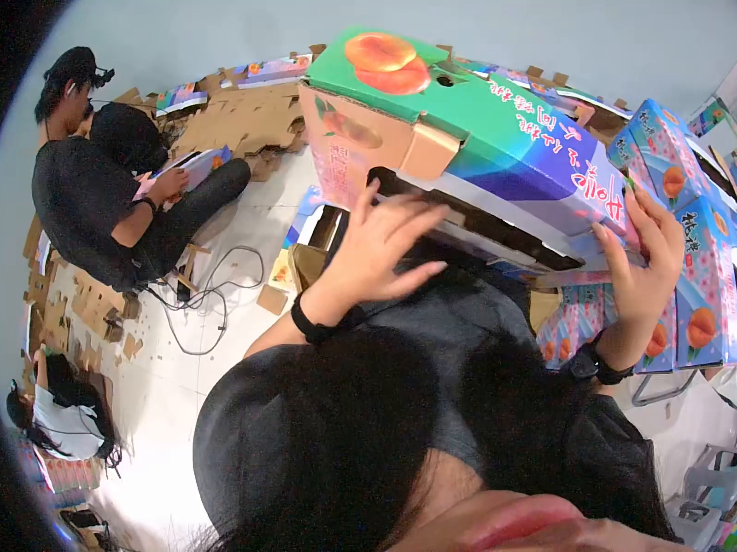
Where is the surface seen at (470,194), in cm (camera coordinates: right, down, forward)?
(9.4, -7.6, 24.3)

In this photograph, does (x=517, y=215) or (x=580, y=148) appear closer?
(x=580, y=148)

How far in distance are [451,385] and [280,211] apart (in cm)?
103.6

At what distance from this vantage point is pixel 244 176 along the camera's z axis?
100.0 centimetres

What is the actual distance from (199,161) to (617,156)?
4.452 feet

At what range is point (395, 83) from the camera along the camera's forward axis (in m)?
0.167

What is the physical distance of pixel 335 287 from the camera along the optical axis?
0.320m

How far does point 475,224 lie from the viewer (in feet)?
1.385

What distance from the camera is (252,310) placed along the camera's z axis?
0.959 meters

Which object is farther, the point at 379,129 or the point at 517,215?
the point at 517,215

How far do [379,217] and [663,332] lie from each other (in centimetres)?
45.7

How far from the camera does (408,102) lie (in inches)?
6.54

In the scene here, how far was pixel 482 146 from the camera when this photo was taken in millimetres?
171

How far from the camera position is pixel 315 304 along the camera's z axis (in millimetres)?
331

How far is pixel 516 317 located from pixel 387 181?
301mm

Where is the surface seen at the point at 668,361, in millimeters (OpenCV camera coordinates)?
(436, 133, 219)

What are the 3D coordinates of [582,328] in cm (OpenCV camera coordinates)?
(47.6, 12.2, 49.3)

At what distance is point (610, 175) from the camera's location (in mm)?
175

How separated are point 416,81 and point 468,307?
323mm

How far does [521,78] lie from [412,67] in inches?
48.56
